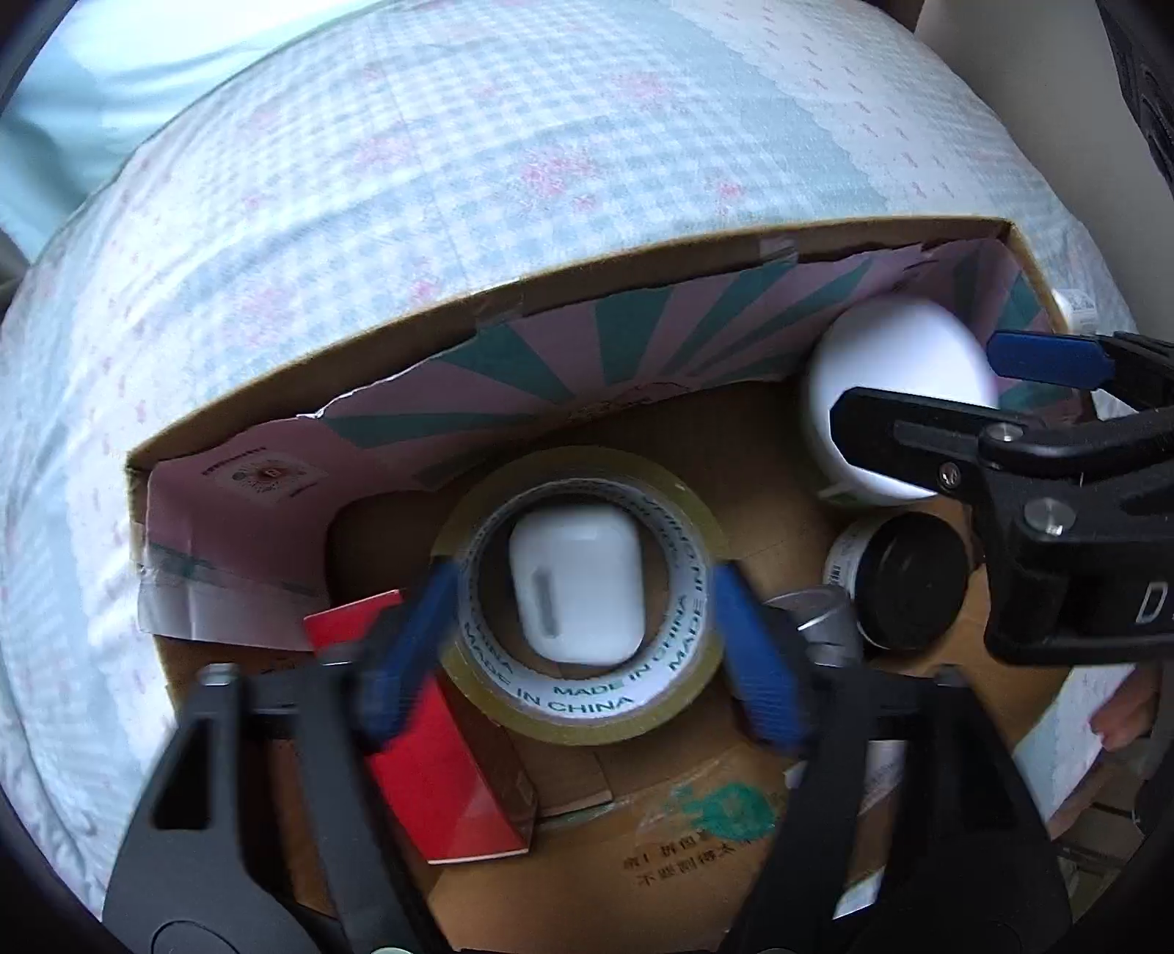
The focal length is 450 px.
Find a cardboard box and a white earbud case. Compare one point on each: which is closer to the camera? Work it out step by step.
Cardboard box: pixel (243, 434), depth ≈ 8.6 cm
White earbud case: pixel (577, 584), depth ≈ 15.1 cm
Depths: 8.6 < 15.1
Closer to the camera: cardboard box
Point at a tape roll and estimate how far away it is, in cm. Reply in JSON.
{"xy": [588, 705], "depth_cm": 12.9}
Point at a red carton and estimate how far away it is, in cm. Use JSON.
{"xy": [441, 771], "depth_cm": 11.3}
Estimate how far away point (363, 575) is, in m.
0.157
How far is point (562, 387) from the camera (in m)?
0.131
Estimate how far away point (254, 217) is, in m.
0.197
